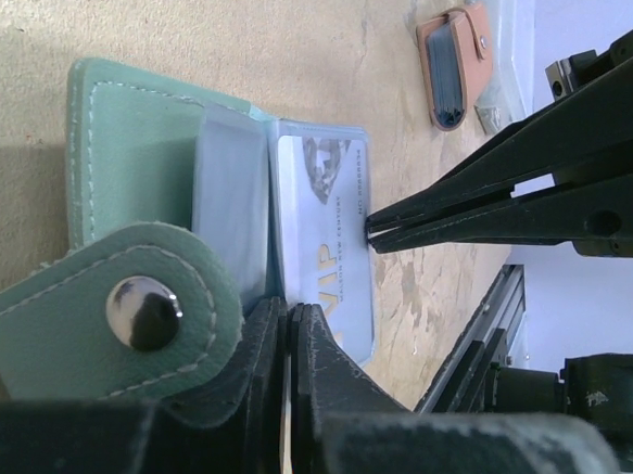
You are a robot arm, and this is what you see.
Which one's nearer, pixel (566, 144) or pixel (429, 20)?
A. pixel (566, 144) B. pixel (429, 20)
A.
Report the depth value at pixel (632, 328).
A. 19.1 cm B. 64.3 cm C. 42.9 cm D. 28.6 cm
B.
Estimate depth: pixel (594, 395).
A. 60.6 cm B. 25.0 cm C. 38.9 cm
C.
